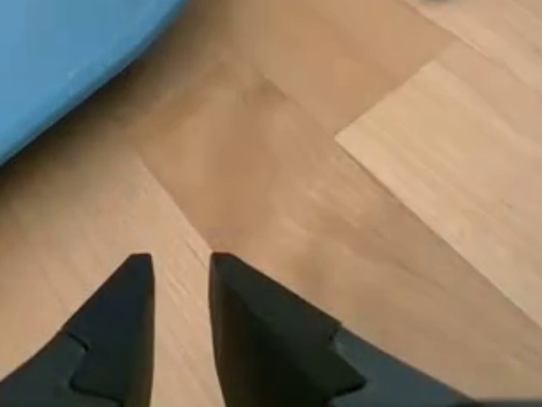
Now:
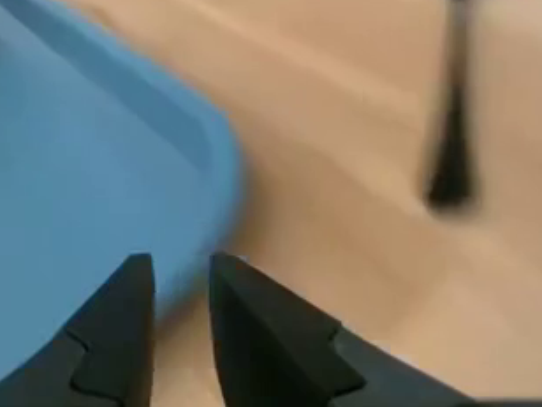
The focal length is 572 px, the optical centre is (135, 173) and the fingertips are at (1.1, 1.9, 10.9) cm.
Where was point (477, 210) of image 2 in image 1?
out of view
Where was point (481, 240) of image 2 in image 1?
[464, 21]
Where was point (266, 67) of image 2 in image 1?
out of view
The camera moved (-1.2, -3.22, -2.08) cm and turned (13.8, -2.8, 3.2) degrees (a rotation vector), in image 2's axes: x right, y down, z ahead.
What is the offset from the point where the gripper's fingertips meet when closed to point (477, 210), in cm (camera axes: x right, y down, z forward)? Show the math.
In image 1: out of view, so can't triangulate
Depth ≈ 19.3 cm
Right of the camera ≈ 11.7 cm
Down from the camera ≈ 1.3 cm
Offset = (right, down, depth) − fingertips = (11.7, 1.3, 19.3) − (1.1, 1.9, 10.9) = (10.6, -0.6, 8.4) cm
Would closing now pinch that exact spot? no
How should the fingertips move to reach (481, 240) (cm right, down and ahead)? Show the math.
In image 1: (464, 21)
Lens distortion: small
Corrected for the turn = (464, 21) rotated by (-13.8, 2.8, -3.2) degrees = (484, 141)
Parallax in y = 141 − 240 = -99 px
Pixels from centre = 141 − 173 = -32 px
Depth = (focal length × move down − pixels from centre × move ahead) ÷ parallax = (572 × (-3.22) − (-32) × (-2.08)) ÷ (-99) = (-1841.84 − 66.56) ÷ (-99) = -1908.4 ÷ (-99) = 19.3 cm
Right of the camera = (x − centre x) × depth ÷ focal length = (481 − 135) × 19.3 ÷ 572 = 11.7 cm
Down from the camera = (y − centre y) × depth ÷ focal length = (240 − 173) × 19.3 ÷ 572 = 2.3 cm
Offset = (right, down, depth) − fingertips = (11.7, 2.3, 19.3) − (1.1, 1.9, 10.9) = (10.6, 0.4, 8.4) cm
Would closing now pinch that exact spot? no
